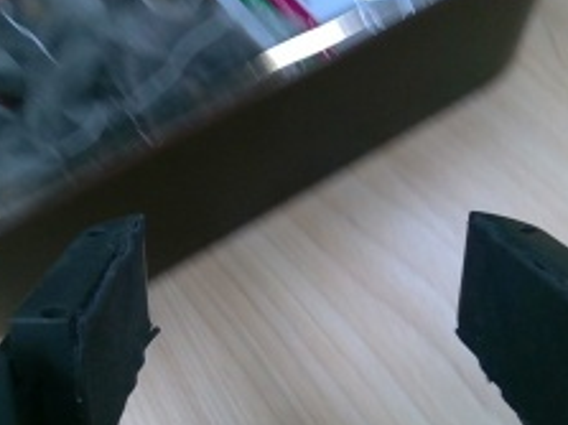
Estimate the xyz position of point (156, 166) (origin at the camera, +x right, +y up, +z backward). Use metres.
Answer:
(-0.032, 0.012, -0.139)

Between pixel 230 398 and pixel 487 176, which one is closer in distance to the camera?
pixel 230 398

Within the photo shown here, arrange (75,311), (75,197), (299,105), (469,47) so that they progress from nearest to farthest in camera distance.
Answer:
(75,311) → (75,197) → (299,105) → (469,47)

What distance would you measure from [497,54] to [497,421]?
12.5 centimetres

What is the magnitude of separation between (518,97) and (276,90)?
0.386 ft

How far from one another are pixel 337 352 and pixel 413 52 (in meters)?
0.093

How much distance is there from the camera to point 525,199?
0.634 ft

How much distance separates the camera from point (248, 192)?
175 mm

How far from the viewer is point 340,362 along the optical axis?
0.168 m

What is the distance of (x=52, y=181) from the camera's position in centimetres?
13.1

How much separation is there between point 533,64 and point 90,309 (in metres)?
0.210

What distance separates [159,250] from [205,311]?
25 millimetres

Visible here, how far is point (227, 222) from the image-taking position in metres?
0.183

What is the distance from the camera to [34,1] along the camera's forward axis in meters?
0.172

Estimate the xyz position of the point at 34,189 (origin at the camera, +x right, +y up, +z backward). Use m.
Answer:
(-0.064, 0.006, -0.138)

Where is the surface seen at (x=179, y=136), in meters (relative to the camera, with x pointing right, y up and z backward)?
(-0.026, 0.019, -0.136)

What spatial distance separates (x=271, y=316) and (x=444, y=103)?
0.102 m

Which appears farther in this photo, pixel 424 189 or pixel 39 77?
pixel 424 189

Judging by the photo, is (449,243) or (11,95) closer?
(11,95)

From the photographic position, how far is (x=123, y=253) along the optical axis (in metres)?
0.087

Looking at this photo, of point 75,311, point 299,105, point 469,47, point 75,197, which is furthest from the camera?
point 469,47

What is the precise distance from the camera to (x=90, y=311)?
0.070 meters

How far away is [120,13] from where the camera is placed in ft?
0.555
